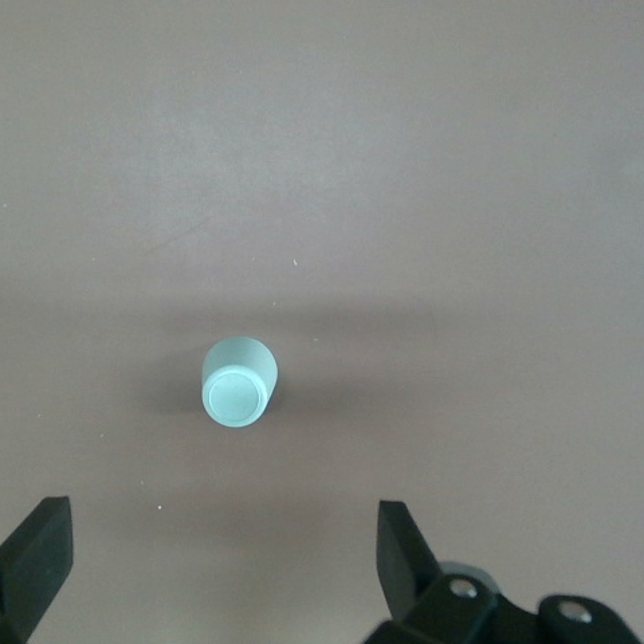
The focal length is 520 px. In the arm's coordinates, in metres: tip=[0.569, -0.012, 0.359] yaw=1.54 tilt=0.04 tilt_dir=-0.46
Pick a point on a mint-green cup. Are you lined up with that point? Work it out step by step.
Mint-green cup: pixel (239, 368)
Spot straight below the gripper: (256, 329)
Offset right in the image ≈ -0.013 m
Offset up in the image ≈ -0.021 m
Image right, in the arm's axes = (cos(yaw), sin(yaw)) = (cos(1.54), sin(1.54)) = (0.031, 1.000)
Image up, in the arm's axes = (-sin(yaw), cos(yaw)) = (-1.000, 0.031)
Move = offset right × image right + offset up × image up = -0.013 × (0.031, 1.000) + (-0.021) × (-1.000, 0.031) = (0.021, -0.014) m
Goal = tip + move = (0.569, -0.012) + (0.021, -0.014) = (0.590, -0.026) m
Distance to move = √(0.021² + (-0.014)²) = 0.025 m
Lined up (within 0.02 m)? 0.025 ≥ 0.02, so no
